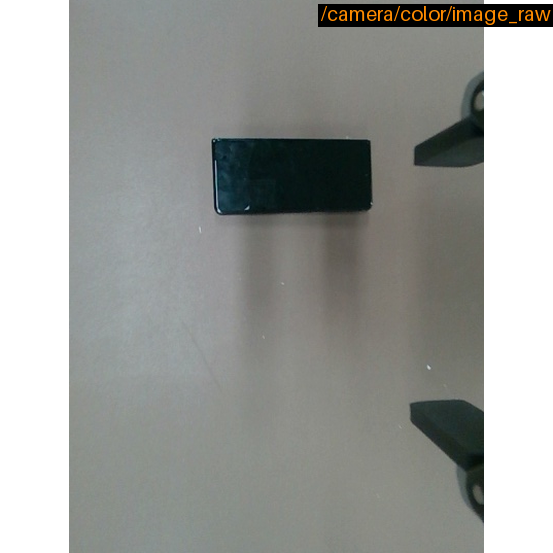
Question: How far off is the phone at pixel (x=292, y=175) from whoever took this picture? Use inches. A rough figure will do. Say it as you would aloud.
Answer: fifteen inches

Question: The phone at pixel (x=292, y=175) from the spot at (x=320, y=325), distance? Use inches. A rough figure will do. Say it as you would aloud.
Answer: six inches

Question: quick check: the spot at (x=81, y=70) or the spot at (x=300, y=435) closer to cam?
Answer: the spot at (x=81, y=70)

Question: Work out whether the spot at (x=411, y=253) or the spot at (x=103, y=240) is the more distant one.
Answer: the spot at (x=411, y=253)

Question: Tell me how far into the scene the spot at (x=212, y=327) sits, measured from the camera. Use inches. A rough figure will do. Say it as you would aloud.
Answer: fifteen inches

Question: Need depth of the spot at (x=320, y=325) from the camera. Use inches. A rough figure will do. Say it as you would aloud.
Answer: sixteen inches

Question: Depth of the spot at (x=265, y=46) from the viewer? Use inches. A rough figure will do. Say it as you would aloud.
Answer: fifteen inches

